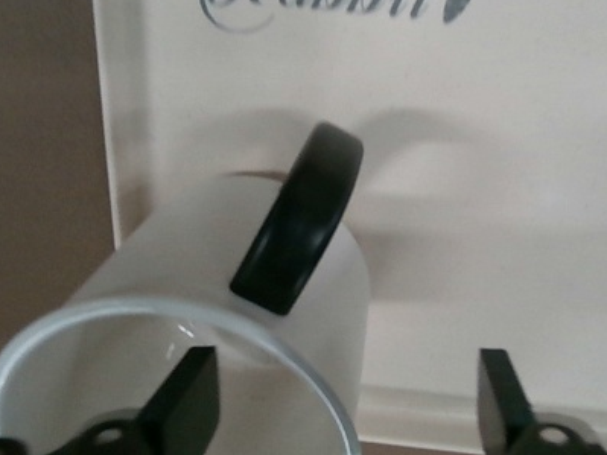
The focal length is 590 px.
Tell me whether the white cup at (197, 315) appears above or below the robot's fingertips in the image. above
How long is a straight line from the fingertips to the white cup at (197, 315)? 55 mm
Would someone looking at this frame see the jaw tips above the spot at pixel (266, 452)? yes
